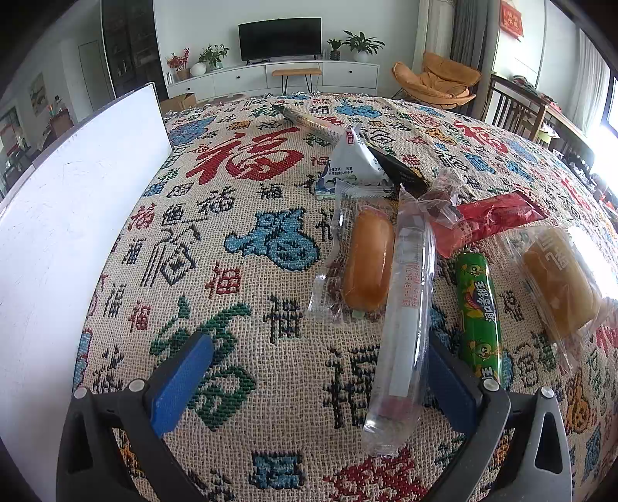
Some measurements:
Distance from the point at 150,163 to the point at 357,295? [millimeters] 248
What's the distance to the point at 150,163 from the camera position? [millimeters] 197
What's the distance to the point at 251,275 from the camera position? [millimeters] 134
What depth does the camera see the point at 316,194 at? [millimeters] 176
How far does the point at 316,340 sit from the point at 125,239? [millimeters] 175
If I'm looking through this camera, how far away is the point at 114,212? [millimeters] 151
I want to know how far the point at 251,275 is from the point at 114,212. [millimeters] 147
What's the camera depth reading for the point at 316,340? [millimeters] 112
